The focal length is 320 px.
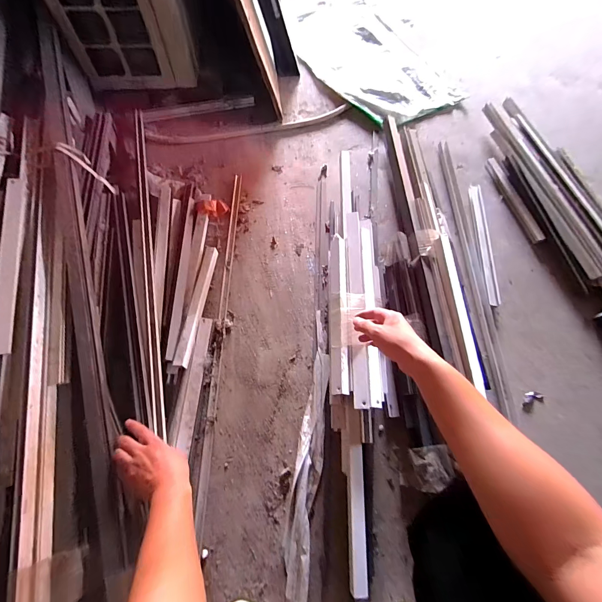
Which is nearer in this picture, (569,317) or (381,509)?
(381,509)

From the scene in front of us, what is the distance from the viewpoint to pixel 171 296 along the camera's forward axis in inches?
31.37

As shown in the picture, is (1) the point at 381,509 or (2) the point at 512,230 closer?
(1) the point at 381,509

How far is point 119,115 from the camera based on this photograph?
1.09 meters

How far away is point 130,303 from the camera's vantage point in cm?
75.5

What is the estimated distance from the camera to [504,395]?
0.78 metres

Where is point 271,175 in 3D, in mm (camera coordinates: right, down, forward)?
(-96, -411, 1050)

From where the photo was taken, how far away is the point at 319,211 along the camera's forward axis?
3.245ft

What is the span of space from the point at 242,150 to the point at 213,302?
1.860ft

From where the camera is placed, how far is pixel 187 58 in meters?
0.97

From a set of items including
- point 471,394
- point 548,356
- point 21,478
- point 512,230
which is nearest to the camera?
point 471,394

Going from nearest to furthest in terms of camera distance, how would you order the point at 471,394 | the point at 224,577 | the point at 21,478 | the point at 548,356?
the point at 471,394
the point at 21,478
the point at 224,577
the point at 548,356

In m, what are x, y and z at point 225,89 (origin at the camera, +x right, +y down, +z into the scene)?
(-0.269, -0.758, 1.148)

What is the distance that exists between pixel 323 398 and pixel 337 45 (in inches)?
57.36

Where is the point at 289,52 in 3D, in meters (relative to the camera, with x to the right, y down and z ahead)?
(-0.044, -0.915, 1.183)

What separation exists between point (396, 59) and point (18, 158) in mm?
1375

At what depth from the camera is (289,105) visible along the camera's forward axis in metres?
1.21

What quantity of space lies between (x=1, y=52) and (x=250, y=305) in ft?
2.89

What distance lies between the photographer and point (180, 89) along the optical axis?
3.495ft

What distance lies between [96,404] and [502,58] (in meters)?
1.98

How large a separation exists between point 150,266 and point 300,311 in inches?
15.75

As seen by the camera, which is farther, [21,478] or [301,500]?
[301,500]

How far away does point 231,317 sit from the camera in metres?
0.83
